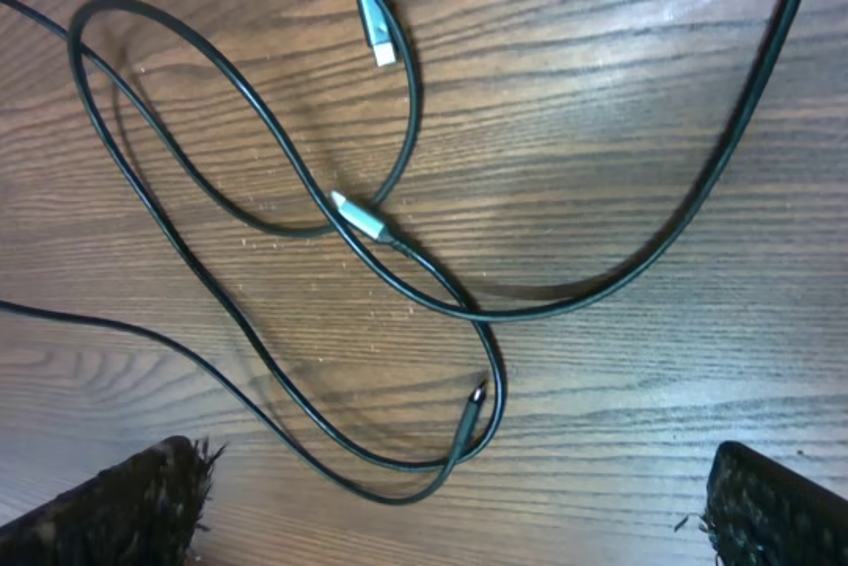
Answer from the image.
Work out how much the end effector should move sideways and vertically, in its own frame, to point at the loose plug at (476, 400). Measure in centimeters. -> right 0.5 / down 7.6
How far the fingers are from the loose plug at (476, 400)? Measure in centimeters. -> 14.1
